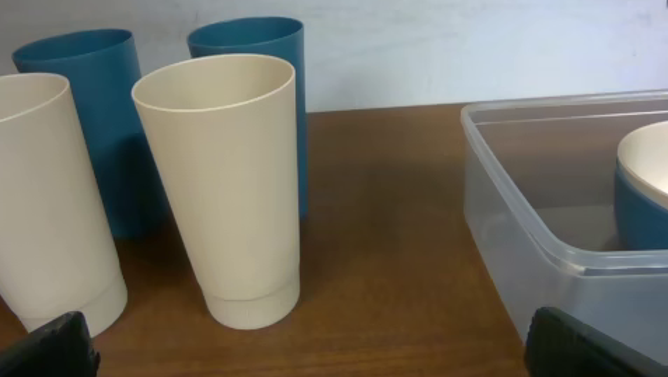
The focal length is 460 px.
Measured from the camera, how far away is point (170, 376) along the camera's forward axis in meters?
0.283

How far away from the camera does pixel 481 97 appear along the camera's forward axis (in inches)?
24.56

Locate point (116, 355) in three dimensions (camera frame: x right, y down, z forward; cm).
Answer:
(-14.5, 11.1, 29.8)

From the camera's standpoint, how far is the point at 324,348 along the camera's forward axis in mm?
297

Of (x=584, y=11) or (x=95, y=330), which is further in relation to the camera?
(x=584, y=11)

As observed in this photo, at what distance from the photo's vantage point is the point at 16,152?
0.731ft

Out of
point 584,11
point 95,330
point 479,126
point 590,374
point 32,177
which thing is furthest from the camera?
point 584,11

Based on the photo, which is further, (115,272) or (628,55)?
(628,55)

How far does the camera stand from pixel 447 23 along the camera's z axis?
0.567 metres

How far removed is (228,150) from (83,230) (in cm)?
12.4

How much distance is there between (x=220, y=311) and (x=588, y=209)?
320 mm

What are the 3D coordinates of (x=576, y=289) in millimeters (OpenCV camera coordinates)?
(119, 50, 230)

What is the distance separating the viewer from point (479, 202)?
0.347 m

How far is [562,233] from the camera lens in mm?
378

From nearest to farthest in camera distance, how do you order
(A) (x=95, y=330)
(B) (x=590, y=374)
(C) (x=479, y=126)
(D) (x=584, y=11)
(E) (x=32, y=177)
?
(B) (x=590, y=374), (E) (x=32, y=177), (A) (x=95, y=330), (C) (x=479, y=126), (D) (x=584, y=11)

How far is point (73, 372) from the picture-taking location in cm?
8.7

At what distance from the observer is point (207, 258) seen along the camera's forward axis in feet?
0.905

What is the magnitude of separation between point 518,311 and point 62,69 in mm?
353

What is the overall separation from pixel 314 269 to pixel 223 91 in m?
0.154

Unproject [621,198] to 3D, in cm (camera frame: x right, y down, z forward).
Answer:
(20.9, 0.7, 33.8)

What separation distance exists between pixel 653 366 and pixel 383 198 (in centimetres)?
36.7

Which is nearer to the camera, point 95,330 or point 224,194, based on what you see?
point 224,194

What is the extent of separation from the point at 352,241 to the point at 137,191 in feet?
0.617
